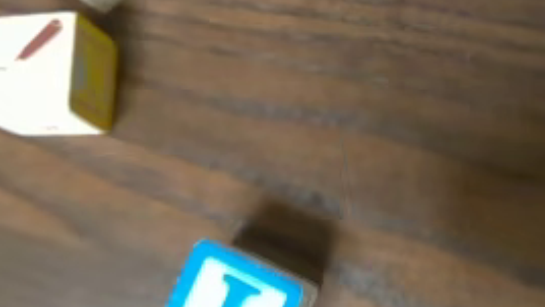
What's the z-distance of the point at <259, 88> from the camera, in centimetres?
19.9 centimetres

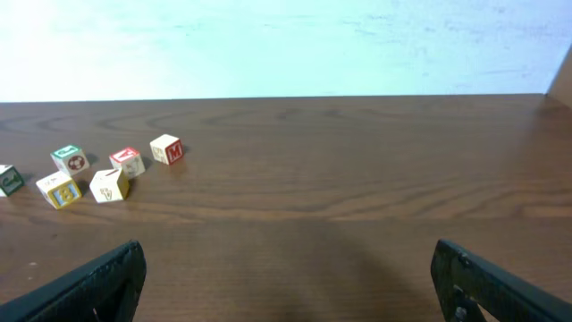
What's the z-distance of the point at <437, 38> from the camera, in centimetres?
53.1 centimetres

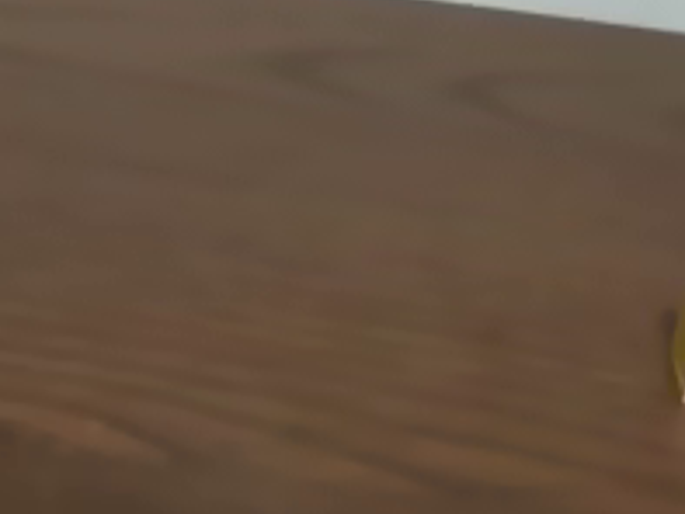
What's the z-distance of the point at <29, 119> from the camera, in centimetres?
46.2 centimetres

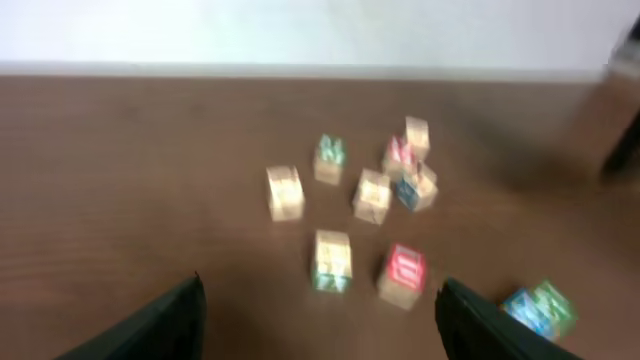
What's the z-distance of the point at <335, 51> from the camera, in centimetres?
54.9 centimetres

